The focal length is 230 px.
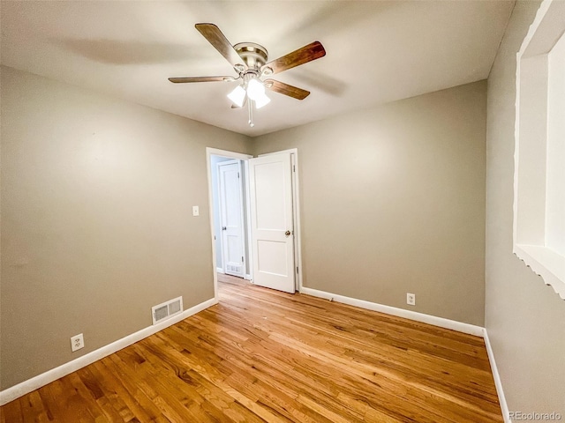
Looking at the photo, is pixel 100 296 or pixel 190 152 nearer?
pixel 100 296

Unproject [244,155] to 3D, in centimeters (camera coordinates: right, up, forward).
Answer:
(-60, 90, 363)

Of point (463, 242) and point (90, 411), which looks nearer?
point (90, 411)

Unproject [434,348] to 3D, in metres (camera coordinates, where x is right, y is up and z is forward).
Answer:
(1.38, -1.24, 2.05)

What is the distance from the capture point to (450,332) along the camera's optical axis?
227 centimetres

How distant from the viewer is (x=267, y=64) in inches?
54.7

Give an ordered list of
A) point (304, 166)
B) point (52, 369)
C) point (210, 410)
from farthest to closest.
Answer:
point (304, 166) > point (52, 369) > point (210, 410)

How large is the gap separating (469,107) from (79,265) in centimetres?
383

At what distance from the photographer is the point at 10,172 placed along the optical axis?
5.43 ft

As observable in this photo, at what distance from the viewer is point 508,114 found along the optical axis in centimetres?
138

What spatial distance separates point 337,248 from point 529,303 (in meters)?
2.03

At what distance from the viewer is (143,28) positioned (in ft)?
4.46

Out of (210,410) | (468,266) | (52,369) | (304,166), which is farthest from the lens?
(304,166)

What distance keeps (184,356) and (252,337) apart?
0.64 meters

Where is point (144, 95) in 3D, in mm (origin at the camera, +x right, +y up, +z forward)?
(-1347, 1131, 2207)

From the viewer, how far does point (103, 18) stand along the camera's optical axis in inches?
50.2

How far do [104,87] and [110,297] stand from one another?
194cm

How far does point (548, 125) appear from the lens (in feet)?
3.47

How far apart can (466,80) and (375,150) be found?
97cm

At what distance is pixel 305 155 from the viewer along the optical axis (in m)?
3.23

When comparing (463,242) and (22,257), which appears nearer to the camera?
(22,257)

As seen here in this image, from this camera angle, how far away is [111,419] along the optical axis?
148 cm

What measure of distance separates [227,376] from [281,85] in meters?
2.28
